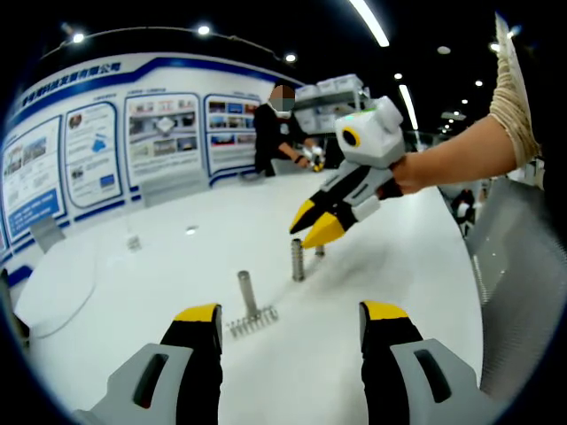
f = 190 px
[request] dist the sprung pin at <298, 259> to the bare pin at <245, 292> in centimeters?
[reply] Approximately 8.5 centimeters.
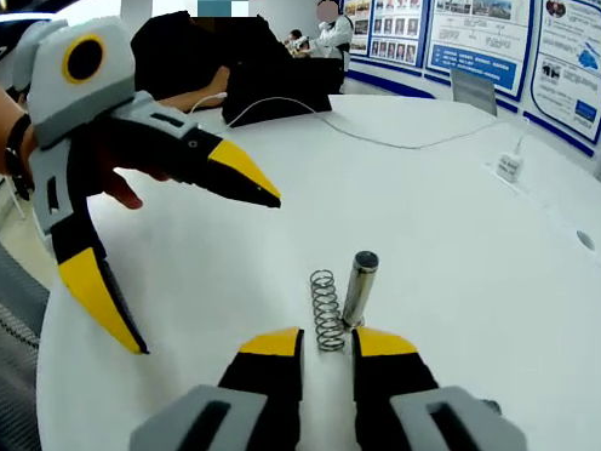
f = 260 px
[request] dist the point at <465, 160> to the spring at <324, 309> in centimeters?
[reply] Approximately 34.4 centimeters.
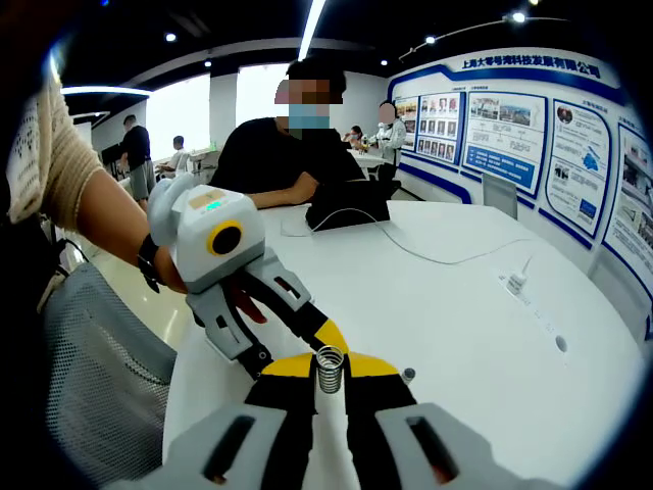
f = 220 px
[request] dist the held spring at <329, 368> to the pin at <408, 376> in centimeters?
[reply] Approximately 8.5 centimeters.
